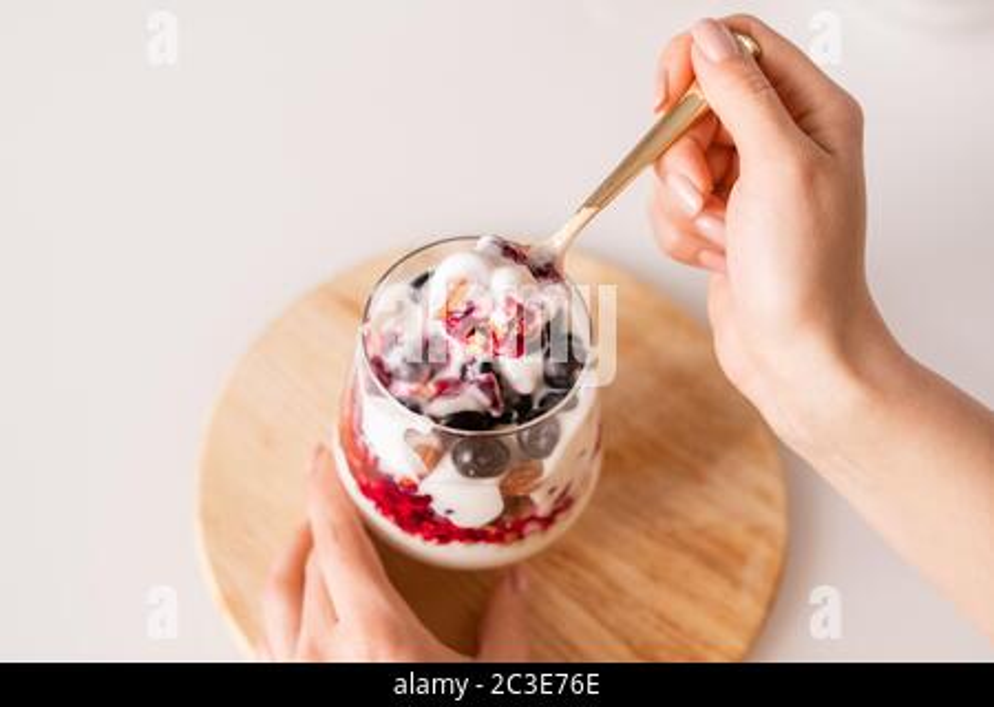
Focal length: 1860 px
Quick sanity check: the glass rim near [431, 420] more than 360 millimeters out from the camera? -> yes
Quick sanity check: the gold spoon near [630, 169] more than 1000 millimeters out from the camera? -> no
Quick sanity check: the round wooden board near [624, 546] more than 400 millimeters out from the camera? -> yes
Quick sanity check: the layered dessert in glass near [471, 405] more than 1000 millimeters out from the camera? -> no
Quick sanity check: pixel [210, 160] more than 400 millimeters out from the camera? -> yes
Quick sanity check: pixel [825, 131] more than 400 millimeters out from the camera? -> yes
